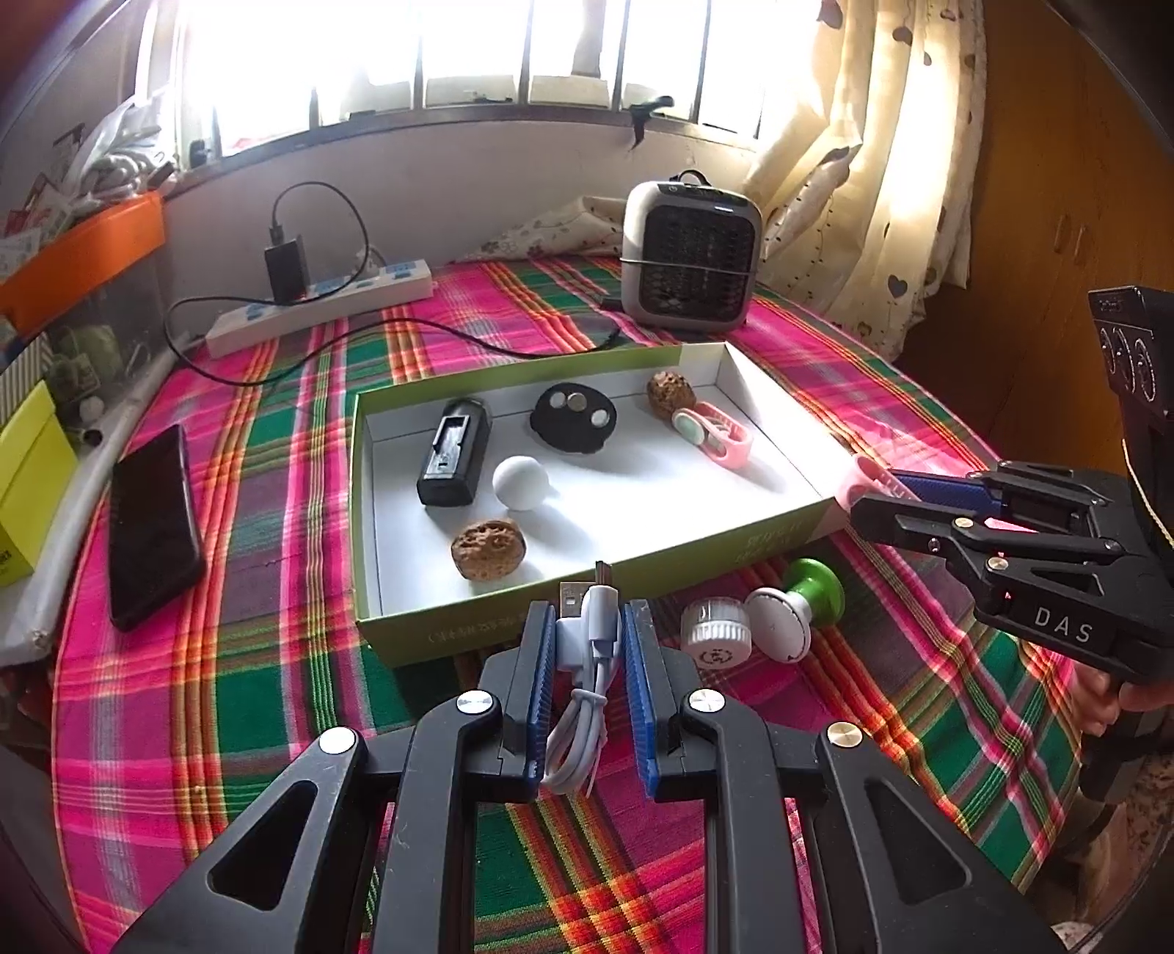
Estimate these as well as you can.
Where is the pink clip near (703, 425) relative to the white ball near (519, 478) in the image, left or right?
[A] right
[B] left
[A] right

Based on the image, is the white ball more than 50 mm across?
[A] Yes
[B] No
[B] No

